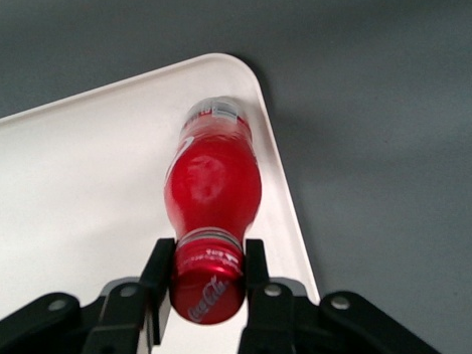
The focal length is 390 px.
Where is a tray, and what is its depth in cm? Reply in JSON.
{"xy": [34, 199], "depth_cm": 32.9}
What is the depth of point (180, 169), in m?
0.184
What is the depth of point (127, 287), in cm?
11.1
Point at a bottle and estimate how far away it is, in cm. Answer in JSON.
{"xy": [212, 188], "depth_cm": 17.3}
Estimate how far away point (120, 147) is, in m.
0.316
